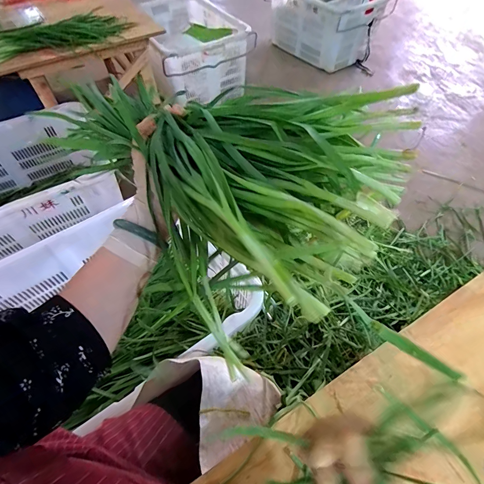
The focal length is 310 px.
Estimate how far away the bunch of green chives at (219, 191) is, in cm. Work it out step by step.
Edge pixels: (54, 115), (409, 115)
True size ≈ 36.2 cm
Size in the image = 409 − 54 = 355 px
Distance = focal length × true size / size in the image = 310 × 36.2 / 355 = 31.6 cm
